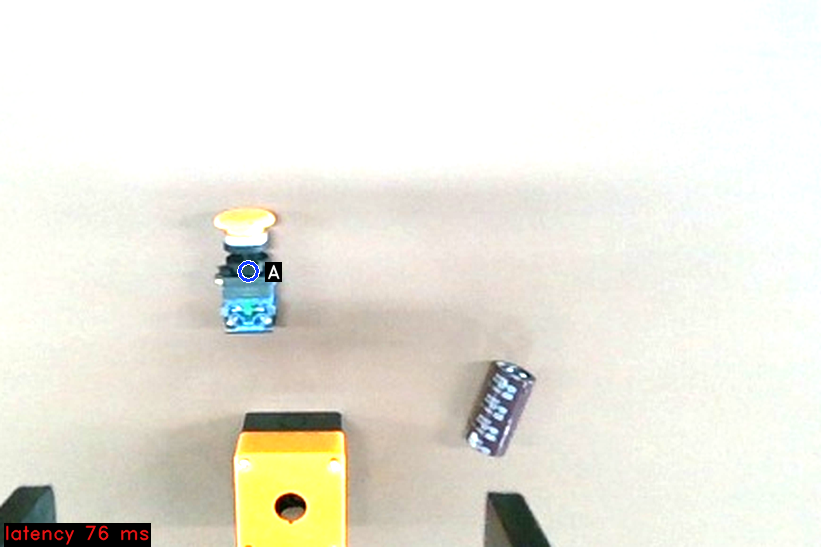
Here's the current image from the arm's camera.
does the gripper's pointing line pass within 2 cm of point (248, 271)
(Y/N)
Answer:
N
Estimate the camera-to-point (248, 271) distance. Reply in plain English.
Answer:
I'd estimate 47.9 cm.
